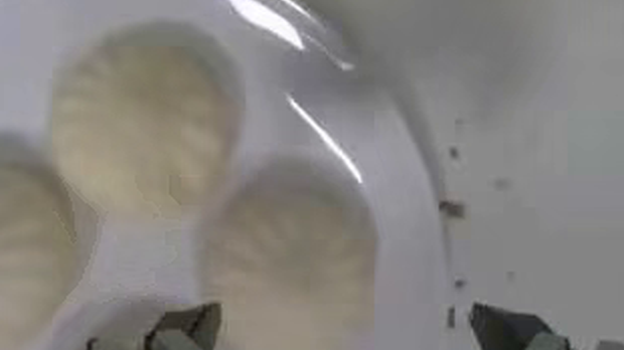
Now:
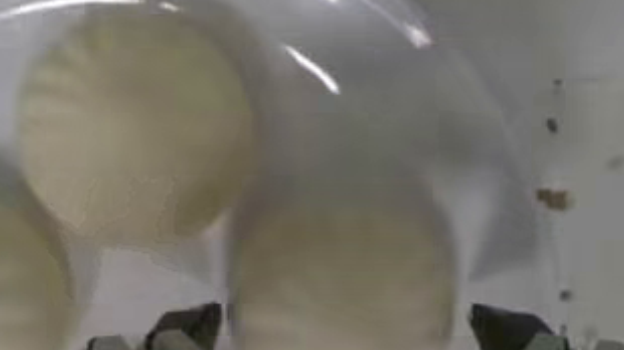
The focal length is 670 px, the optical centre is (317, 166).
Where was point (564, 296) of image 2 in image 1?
[458, 284]
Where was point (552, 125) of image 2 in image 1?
[454, 153]
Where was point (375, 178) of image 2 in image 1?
[319, 178]
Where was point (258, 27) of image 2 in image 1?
[239, 59]
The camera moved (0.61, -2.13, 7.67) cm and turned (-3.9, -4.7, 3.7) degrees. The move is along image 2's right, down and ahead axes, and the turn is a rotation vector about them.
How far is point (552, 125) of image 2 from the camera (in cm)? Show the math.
Match in image 1: (454, 153)
Lens distortion: small
Corrected for the turn = (454, 153) rotated by (3.9, 4.7, -3.7) degrees = (510, 96)
Disparity in x = 510 - 552 = -42 px
Pixels from centre = 510 - 317 = 193 px
Depth = (focal length * move right - pixels from centre * move ahead) / disparity = (670 * 0.61 - 193 * 7.67) / (-42) = (408.7 - 1480.31) / (-42) = -1071.61 / (-42) = 25.5 cm
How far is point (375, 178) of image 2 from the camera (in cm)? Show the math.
Match in image 1: (319, 178)
Lens distortion: small
Corrected for the turn = (319, 178) rotated by (3.9, 4.7, -3.7) degrees = (373, 130)
Disparity in y = 130 - 178 = -48 px
Pixels from centre = 130 - 166 = -36 px
Depth = (focal length * move down - pixels from centre * move ahead) / disparity = (670 * (-2.13) - (-36) * 7.67) / (-48) = (-1427.1 - (-276.12)) / (-48) = -1150.98 / (-48) = 24.0 cm
